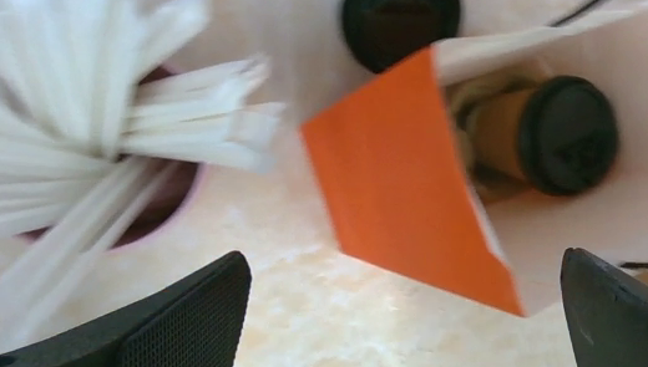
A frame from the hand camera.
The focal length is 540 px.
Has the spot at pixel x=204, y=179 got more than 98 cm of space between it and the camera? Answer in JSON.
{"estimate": false}
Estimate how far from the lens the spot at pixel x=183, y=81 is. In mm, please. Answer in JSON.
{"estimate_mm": 265}
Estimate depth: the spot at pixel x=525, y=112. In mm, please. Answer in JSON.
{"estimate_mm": 368}
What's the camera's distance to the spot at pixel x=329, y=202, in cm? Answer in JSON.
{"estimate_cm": 43.5}
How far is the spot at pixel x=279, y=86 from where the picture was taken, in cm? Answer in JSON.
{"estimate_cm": 44.7}
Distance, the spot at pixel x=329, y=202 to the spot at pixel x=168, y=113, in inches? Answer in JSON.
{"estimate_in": 7.8}
